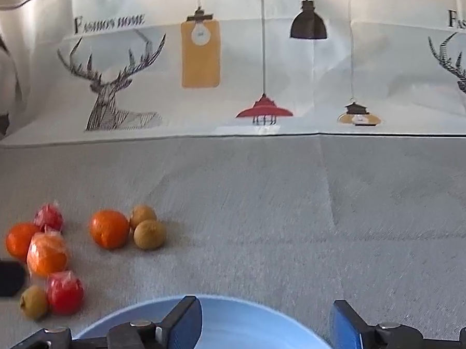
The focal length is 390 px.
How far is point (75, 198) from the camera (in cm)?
40.4
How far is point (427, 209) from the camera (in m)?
0.375
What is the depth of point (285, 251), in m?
0.335
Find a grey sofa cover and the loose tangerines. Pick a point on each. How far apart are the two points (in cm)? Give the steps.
Grey sofa cover: pixel (426, 220), depth ≈ 36.2 cm
Loose tangerines: pixel (109, 228), depth ≈ 33.4 cm
Gap across the image ≈ 30.1 cm
Depth gap = 36.2 − 33.4 = 2.8 cm
Total distance = √(gap across the image² + depth gap²) = √(30.1² + 2.8²) = 30.2 cm
